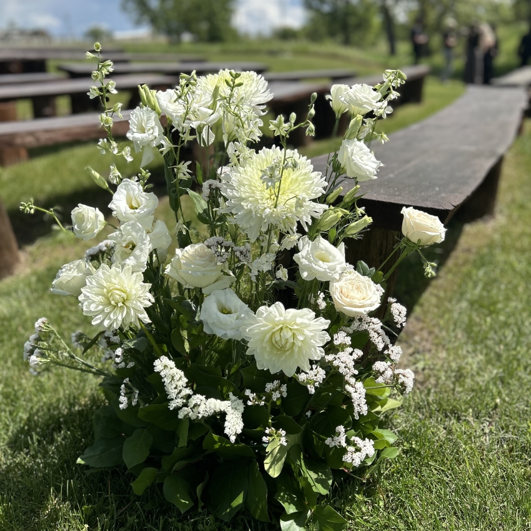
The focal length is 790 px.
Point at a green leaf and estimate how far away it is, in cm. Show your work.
Pixel: (257, 493)
Opposite edges: (252, 461), (260, 521)
Size in pixels = √((260 - 252)² + (521 - 461)²) = 61 px
Physical size ≈ 10.1 cm
Depth = focal length · physical size / size in pixels = 790 · 10.1 / 61 = 130.8 cm
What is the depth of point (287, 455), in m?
1.354
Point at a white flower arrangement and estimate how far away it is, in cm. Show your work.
Pixel: (230, 303)
Opposite edges: (230, 71), (253, 517)
Size in pixels = √((253 - 230)² + (517 - 71)²) = 447 px
Physical size ≈ 73.0 cm
Depth = focal length · physical size / size in pixels = 790 · 73.0 / 447 = 129.0 cm
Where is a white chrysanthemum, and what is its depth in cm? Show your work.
Pixel: (263, 197)
Opposite edges: (223, 195), (323, 191)
Size in pixels = √((323 - 223)² + (195 - 191)²) = 100 px
Physical size ≈ 14.8 cm
Depth = focal length · physical size / size in pixels = 790 · 14.8 / 100 = 116.9 cm
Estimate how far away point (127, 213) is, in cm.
122.5
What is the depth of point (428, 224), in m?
1.269
